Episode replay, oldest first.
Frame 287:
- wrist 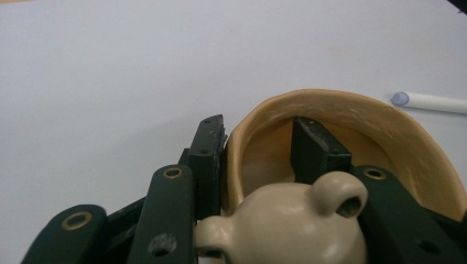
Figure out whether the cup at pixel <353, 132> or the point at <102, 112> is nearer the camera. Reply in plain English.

Depth-wise, of the point at <102, 112> and the cup at pixel <353, 132>, the nearer is the cup at pixel <353, 132>.

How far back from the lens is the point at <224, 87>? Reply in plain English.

The scene depth at the point at <224, 87> is 0.191 m.

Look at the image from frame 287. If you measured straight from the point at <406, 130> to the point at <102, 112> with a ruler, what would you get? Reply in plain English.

From the point at <406, 130> to the point at <102, 112> it is 0.169 m.

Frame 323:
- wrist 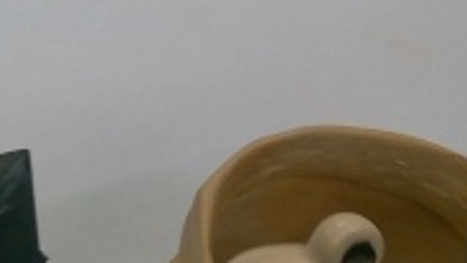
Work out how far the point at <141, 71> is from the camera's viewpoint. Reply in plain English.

Measured from the camera, the point at <141, 71> is 0.240 m away.

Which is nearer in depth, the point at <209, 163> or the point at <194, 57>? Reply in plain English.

Measured from the camera, the closer of the point at <209, 163> and the point at <194, 57> is the point at <209, 163>.

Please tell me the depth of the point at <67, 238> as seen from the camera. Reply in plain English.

The distance from the camera to the point at <67, 238> is 0.182 m.

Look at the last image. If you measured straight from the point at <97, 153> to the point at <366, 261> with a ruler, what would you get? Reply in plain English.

The segment joining the point at <97, 153> and the point at <366, 261> has a length of 0.149 m.

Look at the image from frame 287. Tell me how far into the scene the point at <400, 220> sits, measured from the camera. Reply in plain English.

The point at <400, 220> is at a depth of 0.054 m.

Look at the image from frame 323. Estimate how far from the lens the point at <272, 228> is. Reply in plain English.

In camera coordinates, the point at <272, 228> has a depth of 0.141 m.

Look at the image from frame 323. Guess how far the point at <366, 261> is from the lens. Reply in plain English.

From the lens, the point at <366, 261> is about 0.076 m away.

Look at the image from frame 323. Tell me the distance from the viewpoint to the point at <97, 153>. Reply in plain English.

Along the camera's viewing axis, the point at <97, 153> is 0.208 m out.

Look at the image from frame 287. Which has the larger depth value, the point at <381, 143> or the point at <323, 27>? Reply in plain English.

Measured from the camera, the farther of the point at <381, 143> and the point at <323, 27> is the point at <323, 27>.

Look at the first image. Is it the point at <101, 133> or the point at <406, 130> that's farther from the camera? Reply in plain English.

Comparing the point at <406, 130> and the point at <101, 133>, the more distant object is the point at <101, 133>.

